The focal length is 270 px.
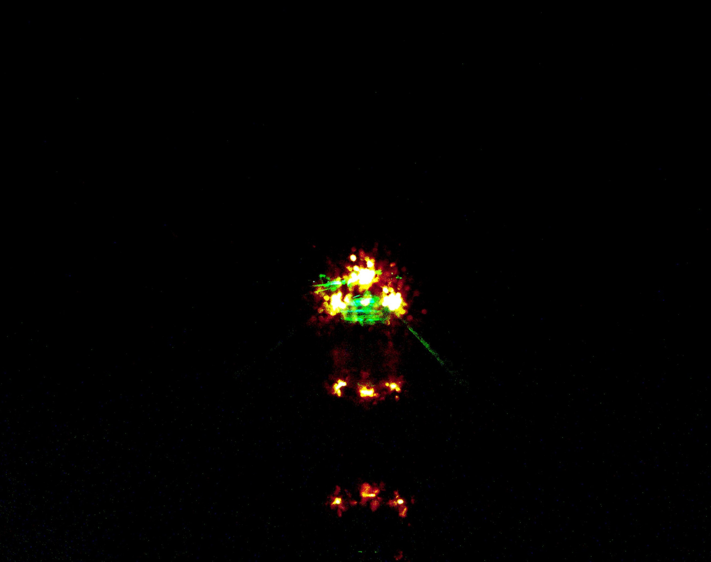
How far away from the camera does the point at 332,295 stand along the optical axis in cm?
742

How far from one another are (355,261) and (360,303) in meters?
1.14

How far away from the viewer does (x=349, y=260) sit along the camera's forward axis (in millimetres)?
7414

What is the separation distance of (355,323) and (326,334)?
92 centimetres

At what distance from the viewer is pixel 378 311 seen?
729 cm

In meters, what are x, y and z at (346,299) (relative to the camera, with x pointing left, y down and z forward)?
(0.38, 0.56, 7.35)

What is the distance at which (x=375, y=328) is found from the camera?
24.2 feet

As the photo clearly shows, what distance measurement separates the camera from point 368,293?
24.1 ft

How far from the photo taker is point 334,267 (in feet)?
24.2

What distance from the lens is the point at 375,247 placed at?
291 inches

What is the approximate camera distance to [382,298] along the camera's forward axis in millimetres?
7345

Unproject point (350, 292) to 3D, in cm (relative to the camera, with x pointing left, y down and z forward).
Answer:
(28, 34, 732)

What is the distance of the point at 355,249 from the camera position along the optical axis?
7.33 m

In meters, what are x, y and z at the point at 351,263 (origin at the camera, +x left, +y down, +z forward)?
(0.26, -0.43, 7.39)
